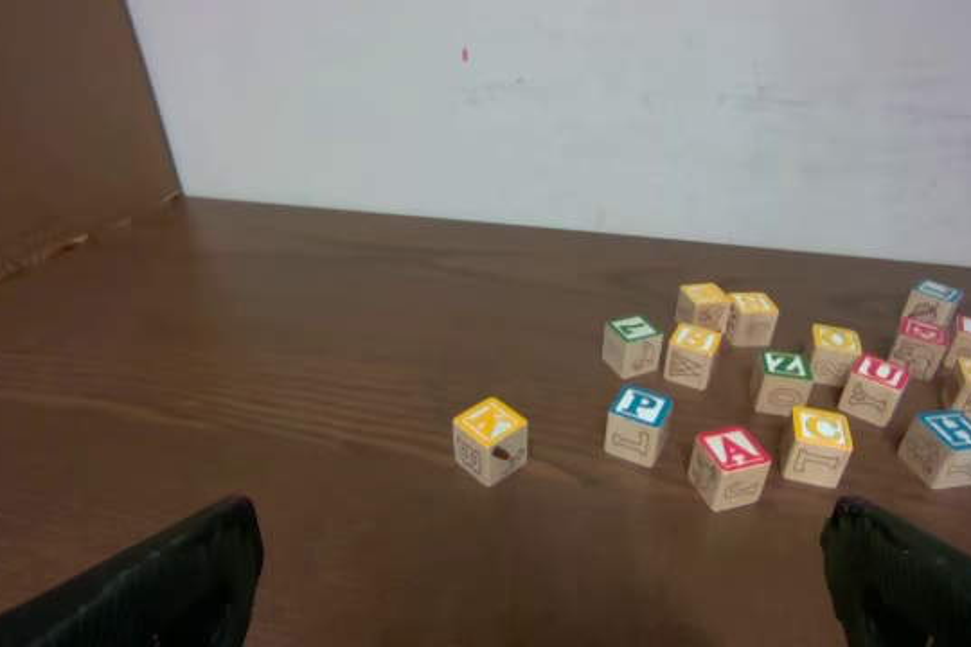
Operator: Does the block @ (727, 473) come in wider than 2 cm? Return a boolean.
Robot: True
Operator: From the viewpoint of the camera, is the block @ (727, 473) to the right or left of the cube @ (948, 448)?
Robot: Left.
